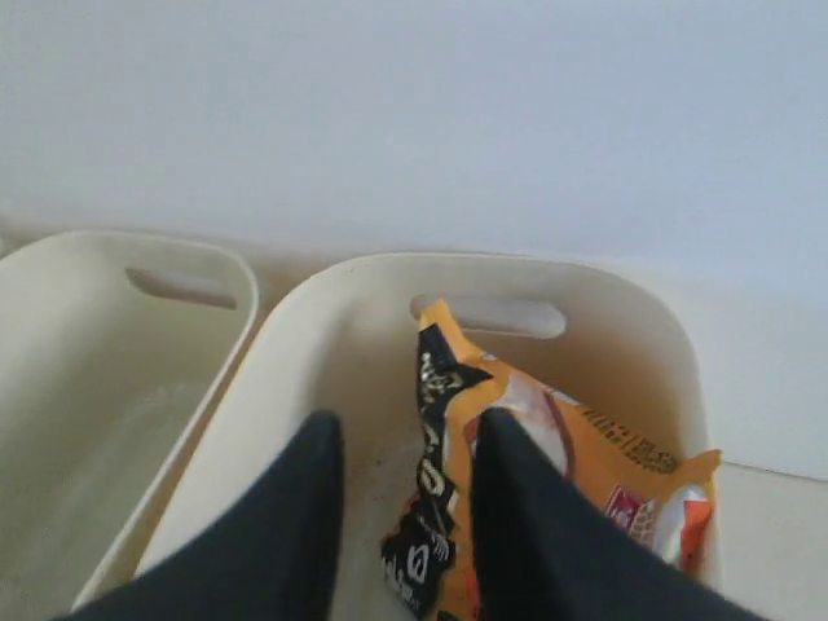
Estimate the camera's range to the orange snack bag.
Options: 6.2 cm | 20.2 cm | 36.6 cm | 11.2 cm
20.2 cm
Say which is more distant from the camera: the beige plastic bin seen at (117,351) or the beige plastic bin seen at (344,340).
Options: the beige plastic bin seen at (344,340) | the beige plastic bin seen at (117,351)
the beige plastic bin seen at (117,351)
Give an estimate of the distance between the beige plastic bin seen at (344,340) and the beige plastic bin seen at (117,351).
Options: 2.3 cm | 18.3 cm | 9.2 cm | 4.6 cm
18.3 cm
